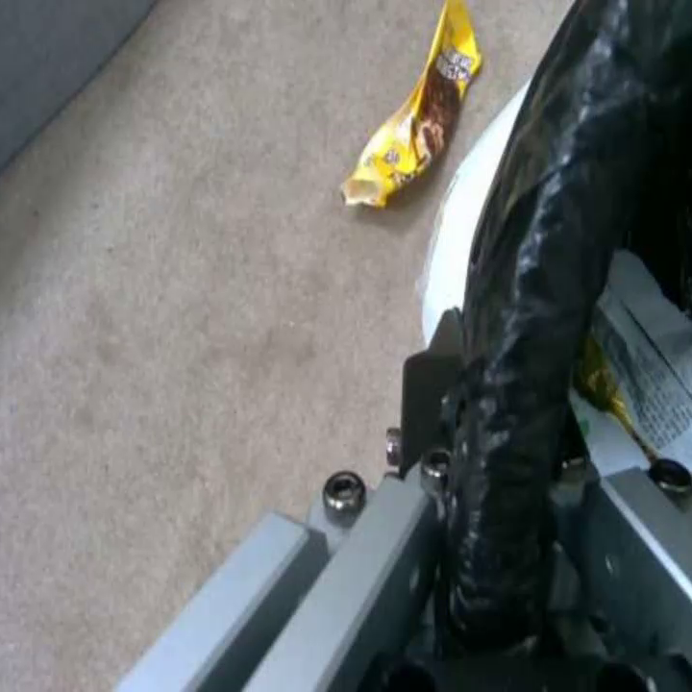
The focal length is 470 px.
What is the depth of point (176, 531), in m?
0.398
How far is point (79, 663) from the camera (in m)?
0.379
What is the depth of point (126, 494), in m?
0.411
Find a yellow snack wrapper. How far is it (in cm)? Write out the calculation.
Location: (419, 120)
Edge pixels: (404, 101), (455, 130)
Size in the image = √((455 − 404)² + (130 − 101)²) = 59 px
Actual size ≈ 5.5 cm
Depth = focal length × actual size ÷ size in the image = 470 × 5.5 ÷ 59 = 43.8 cm
